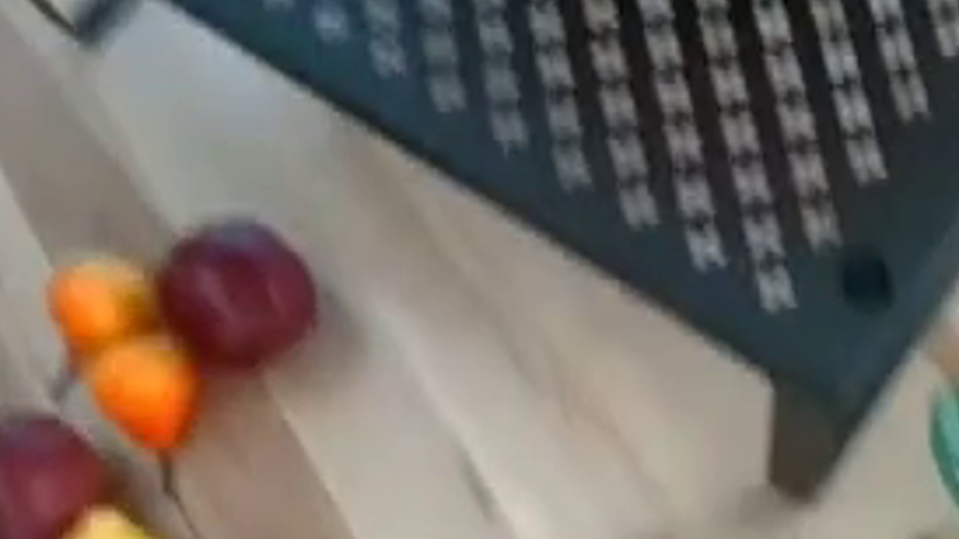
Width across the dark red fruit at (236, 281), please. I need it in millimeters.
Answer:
44
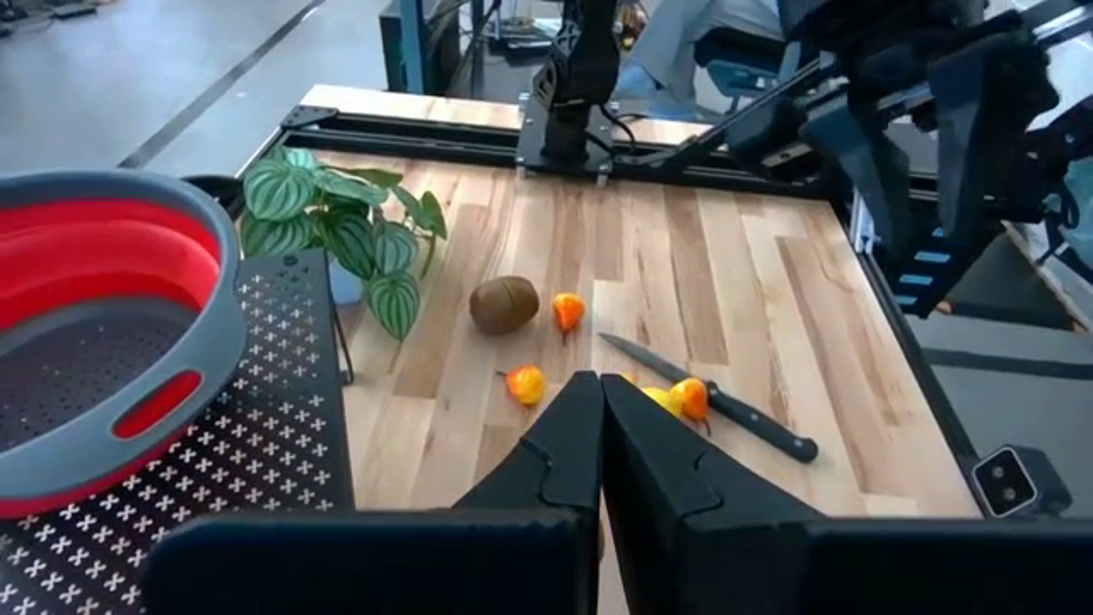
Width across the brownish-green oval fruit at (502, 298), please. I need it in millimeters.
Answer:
64
